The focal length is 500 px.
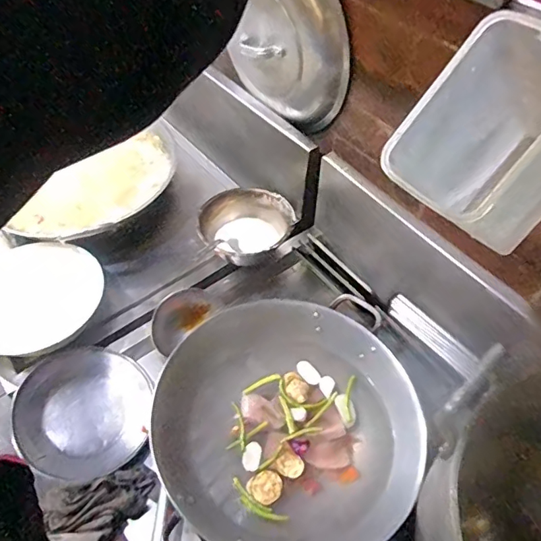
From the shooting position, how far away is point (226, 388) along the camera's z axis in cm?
74.9

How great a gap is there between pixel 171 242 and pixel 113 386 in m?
0.314

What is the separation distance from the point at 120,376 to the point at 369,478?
410mm

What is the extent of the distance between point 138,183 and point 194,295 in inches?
9.89

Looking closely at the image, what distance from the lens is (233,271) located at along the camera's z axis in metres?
0.949

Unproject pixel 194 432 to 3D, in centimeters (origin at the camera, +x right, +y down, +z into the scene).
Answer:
(-10.4, 22.2, 68.6)

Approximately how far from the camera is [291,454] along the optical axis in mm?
700

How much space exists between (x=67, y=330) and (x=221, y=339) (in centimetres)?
24.4

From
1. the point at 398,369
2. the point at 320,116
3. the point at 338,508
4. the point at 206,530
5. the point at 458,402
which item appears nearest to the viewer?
the point at 458,402

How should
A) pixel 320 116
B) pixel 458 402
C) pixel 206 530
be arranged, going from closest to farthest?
pixel 458 402, pixel 206 530, pixel 320 116

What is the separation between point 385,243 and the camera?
90.4 cm

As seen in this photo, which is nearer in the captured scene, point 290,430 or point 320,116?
point 290,430

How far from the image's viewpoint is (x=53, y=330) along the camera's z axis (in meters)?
0.775

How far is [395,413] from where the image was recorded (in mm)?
722

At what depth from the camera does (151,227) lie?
3.217ft

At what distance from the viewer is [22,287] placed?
2.725ft

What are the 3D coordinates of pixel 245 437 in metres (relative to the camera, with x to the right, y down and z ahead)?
(-0.036, 0.236, 0.713)

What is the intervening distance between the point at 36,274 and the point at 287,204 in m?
0.468

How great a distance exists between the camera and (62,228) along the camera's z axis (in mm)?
896

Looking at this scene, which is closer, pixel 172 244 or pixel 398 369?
pixel 398 369

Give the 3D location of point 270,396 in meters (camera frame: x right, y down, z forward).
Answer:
(0.000, 0.188, 0.753)

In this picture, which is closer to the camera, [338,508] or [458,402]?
[458,402]

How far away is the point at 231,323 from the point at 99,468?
0.904 feet
